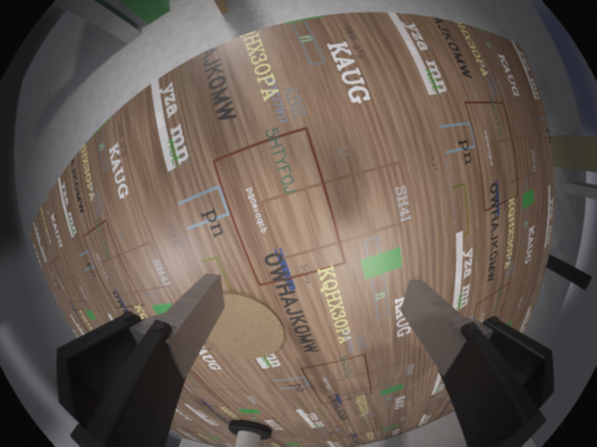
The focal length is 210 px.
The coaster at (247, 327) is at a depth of 185 mm.
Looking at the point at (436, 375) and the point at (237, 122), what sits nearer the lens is the point at (237, 122).
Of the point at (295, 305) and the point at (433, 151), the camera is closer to the point at (433, 151).
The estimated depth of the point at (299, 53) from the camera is 128 mm.
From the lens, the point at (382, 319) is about 184 mm away.
